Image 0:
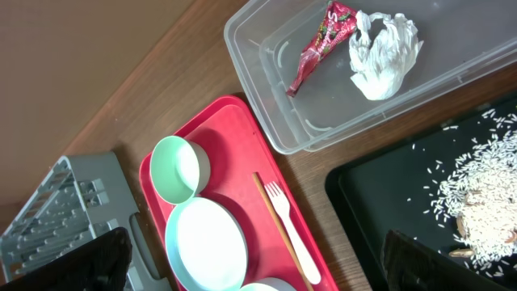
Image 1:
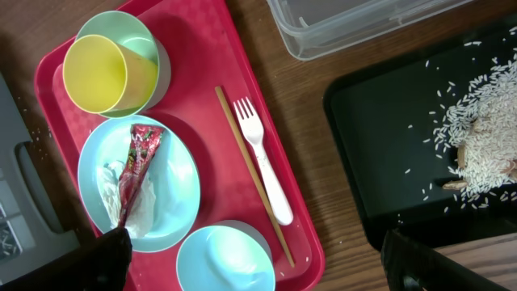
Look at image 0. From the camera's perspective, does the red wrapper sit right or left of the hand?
Right.
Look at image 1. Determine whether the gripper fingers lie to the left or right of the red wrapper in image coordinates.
Right.
